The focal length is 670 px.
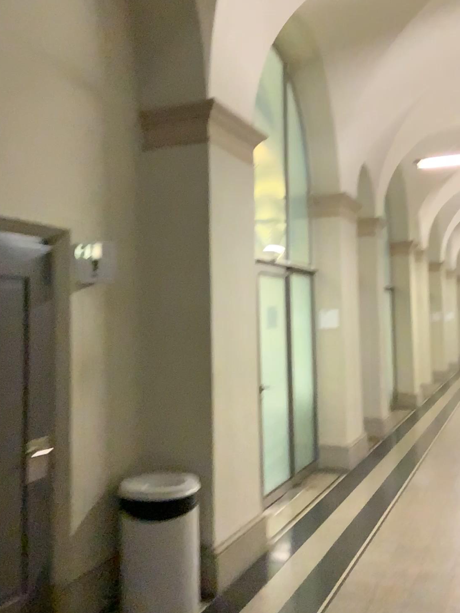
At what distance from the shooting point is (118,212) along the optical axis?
4.21 m

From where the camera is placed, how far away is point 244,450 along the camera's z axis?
480cm

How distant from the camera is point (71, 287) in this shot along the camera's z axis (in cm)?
368

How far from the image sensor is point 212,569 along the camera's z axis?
4.21 metres

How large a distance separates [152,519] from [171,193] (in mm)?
1971

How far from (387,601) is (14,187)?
125 inches

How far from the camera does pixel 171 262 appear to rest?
423 cm

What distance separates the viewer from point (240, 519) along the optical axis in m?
4.81

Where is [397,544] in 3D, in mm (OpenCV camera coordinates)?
(1223, 1740, 4995)

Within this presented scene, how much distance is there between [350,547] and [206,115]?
10.7ft

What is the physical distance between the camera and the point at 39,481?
11.5ft

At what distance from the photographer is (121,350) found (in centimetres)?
419

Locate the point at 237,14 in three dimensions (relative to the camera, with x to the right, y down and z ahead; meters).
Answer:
(0.05, -2.00, 4.49)

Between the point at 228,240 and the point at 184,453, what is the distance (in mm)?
1420

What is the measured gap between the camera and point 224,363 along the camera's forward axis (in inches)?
173

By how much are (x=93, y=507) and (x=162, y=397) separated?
784 millimetres

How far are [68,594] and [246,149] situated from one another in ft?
10.2

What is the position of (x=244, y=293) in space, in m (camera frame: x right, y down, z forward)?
(0.10, -0.09, 4.70)
